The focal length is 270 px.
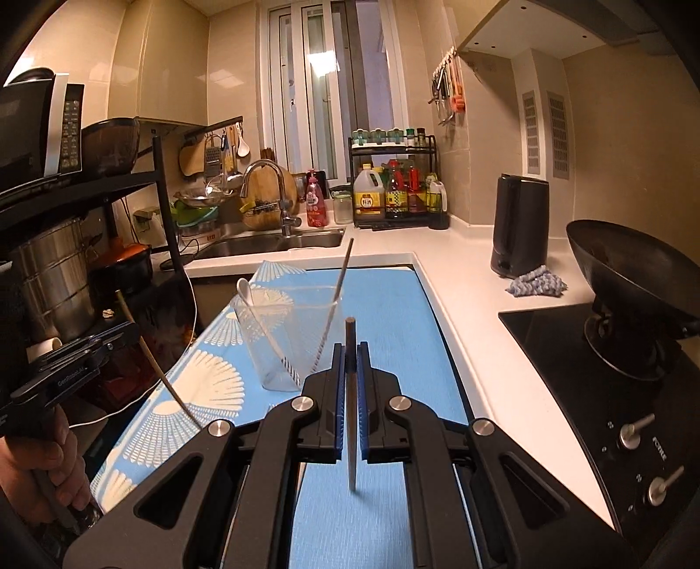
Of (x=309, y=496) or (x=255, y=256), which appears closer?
(x=309, y=496)

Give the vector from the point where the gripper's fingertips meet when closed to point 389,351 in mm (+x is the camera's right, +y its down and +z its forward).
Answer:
(68, 78, 330)

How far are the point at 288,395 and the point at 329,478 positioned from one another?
0.524 ft

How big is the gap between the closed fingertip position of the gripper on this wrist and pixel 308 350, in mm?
237

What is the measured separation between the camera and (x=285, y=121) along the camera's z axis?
1258 mm

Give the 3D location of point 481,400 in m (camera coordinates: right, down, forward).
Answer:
(0.155, 0.135, 0.268)

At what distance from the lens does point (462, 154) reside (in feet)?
2.685

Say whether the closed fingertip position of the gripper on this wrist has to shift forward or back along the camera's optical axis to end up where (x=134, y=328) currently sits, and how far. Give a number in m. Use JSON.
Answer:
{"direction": "forward", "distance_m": 0.052}

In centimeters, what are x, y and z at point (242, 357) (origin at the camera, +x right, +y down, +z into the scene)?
(-20.2, 13.4, 46.3)

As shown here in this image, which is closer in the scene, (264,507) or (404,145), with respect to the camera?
(264,507)

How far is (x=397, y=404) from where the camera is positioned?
0.079 m

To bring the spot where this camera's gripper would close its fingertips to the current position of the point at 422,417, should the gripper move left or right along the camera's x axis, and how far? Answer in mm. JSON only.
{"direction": "right", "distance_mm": 21}

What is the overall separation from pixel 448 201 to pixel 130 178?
3.892 ft

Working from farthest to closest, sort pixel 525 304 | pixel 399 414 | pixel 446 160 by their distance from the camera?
pixel 446 160 → pixel 525 304 → pixel 399 414

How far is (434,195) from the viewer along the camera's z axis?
103.4 centimetres

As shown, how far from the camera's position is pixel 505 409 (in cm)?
24.7

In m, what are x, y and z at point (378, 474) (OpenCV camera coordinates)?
(0.032, 0.214, 0.249)

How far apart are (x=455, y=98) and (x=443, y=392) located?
2.911 feet

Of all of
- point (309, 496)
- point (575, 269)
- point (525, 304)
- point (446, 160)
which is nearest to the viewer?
point (309, 496)

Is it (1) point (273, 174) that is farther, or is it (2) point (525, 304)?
(1) point (273, 174)

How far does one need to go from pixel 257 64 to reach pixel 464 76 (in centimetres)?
109.1

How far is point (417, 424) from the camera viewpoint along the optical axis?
0.069 meters

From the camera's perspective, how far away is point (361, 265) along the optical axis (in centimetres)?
81.5

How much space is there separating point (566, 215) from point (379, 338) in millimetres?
777

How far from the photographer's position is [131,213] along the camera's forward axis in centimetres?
86.7

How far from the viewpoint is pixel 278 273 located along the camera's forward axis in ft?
2.546

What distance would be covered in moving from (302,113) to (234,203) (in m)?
0.616
